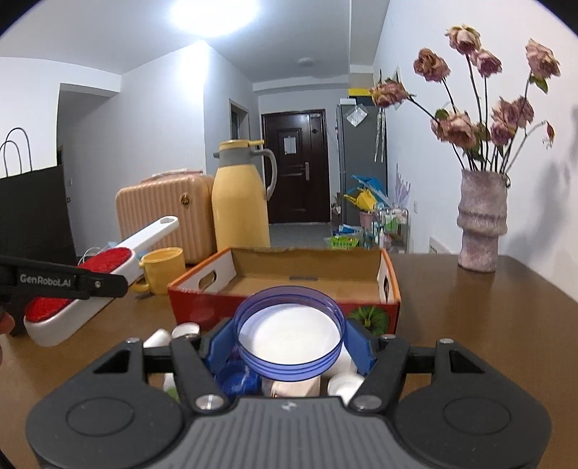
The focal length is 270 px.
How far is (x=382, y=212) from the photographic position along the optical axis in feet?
6.655

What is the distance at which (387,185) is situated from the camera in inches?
114.51

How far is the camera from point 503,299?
1.299 ft

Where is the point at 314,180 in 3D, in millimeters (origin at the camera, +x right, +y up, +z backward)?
(443, 1446, -4676)

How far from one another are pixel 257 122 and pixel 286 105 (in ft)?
2.056

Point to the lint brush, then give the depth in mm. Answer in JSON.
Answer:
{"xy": [108, 261], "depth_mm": 198}

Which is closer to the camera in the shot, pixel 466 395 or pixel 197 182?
pixel 466 395

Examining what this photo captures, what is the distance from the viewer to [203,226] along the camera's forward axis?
649 millimetres

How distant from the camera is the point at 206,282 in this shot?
0.496 metres

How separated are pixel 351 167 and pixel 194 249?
2695mm

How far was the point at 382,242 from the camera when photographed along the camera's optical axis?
2.106 m

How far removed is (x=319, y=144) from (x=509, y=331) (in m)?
4.710

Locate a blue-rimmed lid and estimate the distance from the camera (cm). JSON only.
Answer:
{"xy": [289, 334], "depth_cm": 14.4}

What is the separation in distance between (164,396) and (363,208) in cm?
280.4

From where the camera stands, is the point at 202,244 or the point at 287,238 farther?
the point at 287,238

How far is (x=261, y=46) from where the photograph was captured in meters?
2.653

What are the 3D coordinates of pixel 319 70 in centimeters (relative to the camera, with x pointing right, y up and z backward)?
(48.3, 312.2, -360.0)

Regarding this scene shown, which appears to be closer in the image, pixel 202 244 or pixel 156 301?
pixel 156 301

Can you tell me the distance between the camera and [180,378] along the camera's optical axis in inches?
2.58
